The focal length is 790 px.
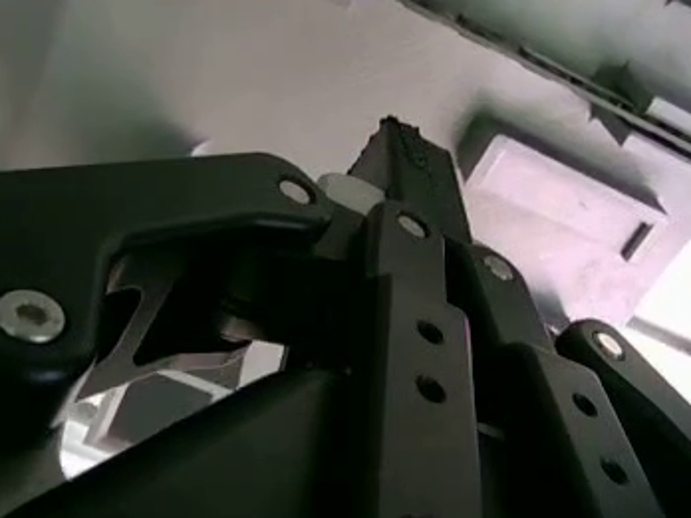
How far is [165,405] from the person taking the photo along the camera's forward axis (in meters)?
0.244

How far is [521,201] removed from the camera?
21.8cm

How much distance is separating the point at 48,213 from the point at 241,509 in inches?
1.65

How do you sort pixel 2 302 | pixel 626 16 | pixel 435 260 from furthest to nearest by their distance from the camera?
1. pixel 626 16
2. pixel 435 260
3. pixel 2 302

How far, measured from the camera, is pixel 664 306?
254 millimetres

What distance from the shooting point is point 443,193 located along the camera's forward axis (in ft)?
0.484

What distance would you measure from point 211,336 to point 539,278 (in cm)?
14.8

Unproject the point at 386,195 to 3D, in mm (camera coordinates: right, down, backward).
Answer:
(7, -12, -142)

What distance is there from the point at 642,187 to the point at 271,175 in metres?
0.141

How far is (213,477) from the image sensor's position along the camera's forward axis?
72 millimetres

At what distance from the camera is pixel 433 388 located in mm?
89

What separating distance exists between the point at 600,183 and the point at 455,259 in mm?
99

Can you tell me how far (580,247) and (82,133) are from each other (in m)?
0.148

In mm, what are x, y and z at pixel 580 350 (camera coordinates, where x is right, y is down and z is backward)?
(36, 14, -122)

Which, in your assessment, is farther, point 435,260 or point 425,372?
point 435,260

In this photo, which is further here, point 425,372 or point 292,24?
point 292,24

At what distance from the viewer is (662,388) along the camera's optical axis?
0.391ft

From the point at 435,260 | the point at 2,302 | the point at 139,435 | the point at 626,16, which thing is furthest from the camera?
the point at 139,435

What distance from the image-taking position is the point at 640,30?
20.3cm

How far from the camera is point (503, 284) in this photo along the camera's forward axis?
12.7cm

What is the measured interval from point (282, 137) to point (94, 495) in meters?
0.162

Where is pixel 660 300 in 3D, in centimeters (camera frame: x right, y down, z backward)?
(10.1, 1.3, -25.3)

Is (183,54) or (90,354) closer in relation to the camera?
(90,354)
